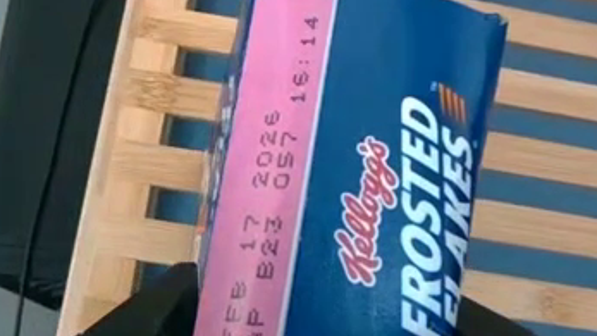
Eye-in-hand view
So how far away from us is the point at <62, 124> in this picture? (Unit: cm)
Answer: 74.0 centimeters
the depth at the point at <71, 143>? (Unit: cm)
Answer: 73.5 centimeters
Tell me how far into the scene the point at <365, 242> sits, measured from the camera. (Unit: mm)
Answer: 78 millimeters
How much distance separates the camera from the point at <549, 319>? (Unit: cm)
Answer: 20.9 centimeters
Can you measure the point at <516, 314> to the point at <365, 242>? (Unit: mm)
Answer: 152 millimeters
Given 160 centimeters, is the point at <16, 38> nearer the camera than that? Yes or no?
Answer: Yes
